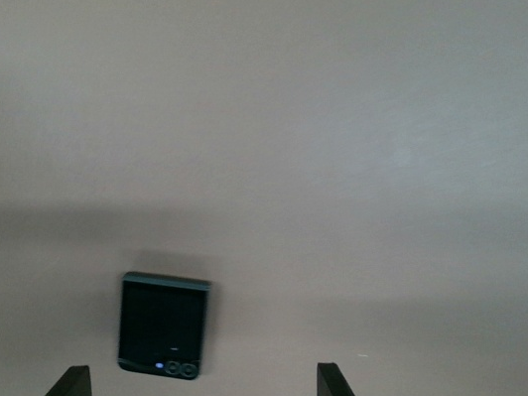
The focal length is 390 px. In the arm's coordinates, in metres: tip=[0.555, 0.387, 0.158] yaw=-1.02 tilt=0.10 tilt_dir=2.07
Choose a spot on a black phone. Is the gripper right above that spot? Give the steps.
Black phone: at (164, 309)
Spot straight below the gripper: (233, 282)
Gap right in the image ≈ -0.055 m
Gap up in the image ≈ -0.019 m
Image right, in the arm's axes = (cos(yaw), sin(yaw)) = (cos(-1.02), sin(-1.02)) = (0.523, -0.852)
Image up, in the arm's axes = (-sin(yaw), cos(yaw)) = (0.852, 0.523)
Move = gap right * image right + gap up * image up = -0.055 * (0.523, -0.852) + (-0.019) * (0.852, 0.523) = (-0.045, 0.037) m
New position = tip + move = (0.555, 0.387) + (-0.045, 0.037) = (0.510, 0.424) m
Length of the move = sqrt((-0.045)^2 + 0.037^2) = 0.058 m
Lined up (within 0.02 m)? 0.058 >= 0.02, so no
